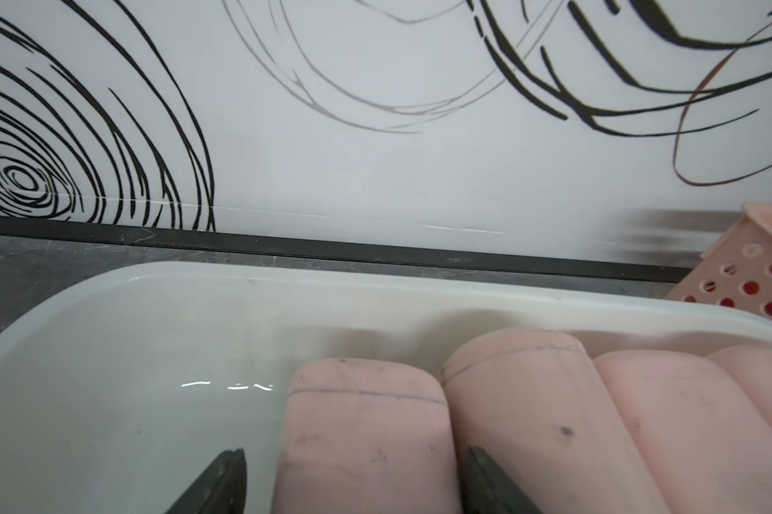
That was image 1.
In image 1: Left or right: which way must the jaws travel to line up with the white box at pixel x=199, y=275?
left
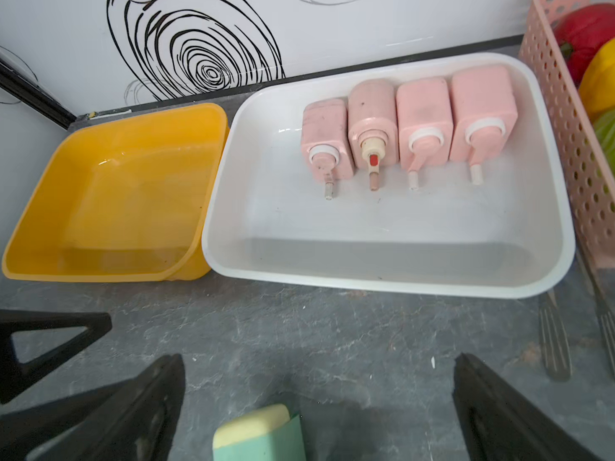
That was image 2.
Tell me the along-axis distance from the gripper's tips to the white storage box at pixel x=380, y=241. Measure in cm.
22 cm
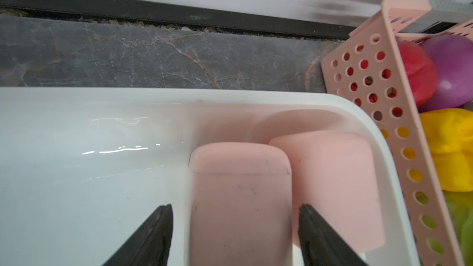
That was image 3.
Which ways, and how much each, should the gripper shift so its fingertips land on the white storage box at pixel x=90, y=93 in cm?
left by 7 cm, up by 5 cm, forward by 2 cm
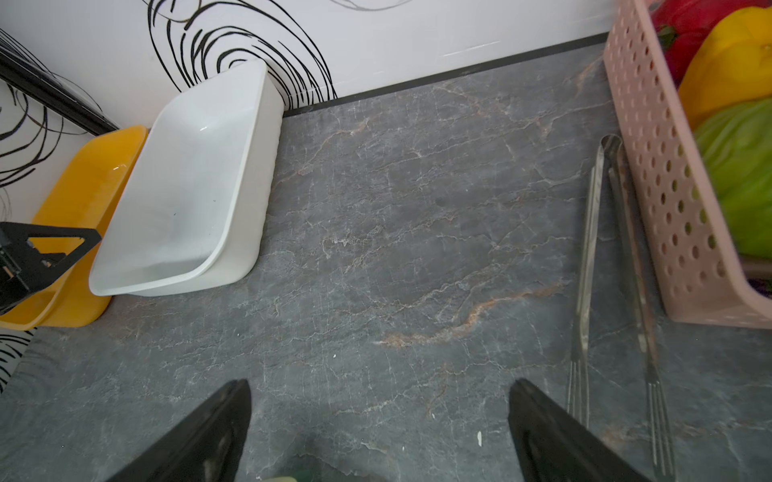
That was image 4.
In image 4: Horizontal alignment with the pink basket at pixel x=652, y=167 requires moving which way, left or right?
right
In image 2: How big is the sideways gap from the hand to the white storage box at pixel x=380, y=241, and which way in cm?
right by 7 cm
